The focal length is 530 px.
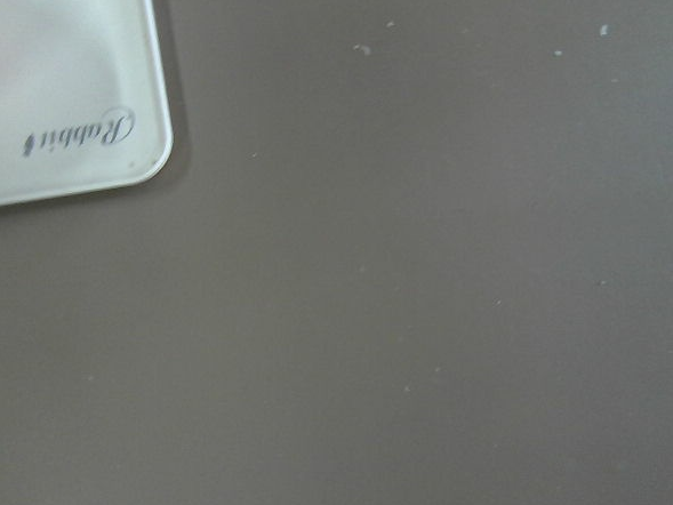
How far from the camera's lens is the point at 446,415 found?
35.9 cm

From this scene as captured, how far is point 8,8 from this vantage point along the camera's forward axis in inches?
15.29

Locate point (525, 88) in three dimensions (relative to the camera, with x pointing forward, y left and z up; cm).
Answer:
(37.2, -13.1, 11.4)

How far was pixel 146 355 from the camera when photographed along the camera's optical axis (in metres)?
0.37

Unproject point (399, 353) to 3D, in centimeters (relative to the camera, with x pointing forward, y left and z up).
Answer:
(36.4, -4.3, -6.9)

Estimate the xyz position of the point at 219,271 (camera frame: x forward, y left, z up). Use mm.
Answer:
(374, 82, -13)

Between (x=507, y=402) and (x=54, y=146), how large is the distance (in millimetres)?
365

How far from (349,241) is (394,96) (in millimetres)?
107

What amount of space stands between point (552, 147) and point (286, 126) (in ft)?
0.61

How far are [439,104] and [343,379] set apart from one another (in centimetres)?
20.3

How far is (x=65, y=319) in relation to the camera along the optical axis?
37.6cm

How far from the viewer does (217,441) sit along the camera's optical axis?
36.5cm

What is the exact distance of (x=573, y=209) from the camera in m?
0.36

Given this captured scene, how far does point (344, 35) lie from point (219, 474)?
0.32m

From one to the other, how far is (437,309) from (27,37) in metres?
0.36

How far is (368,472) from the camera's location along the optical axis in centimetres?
35.9

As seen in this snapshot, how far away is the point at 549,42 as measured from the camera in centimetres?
37.3

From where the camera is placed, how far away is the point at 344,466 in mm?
360
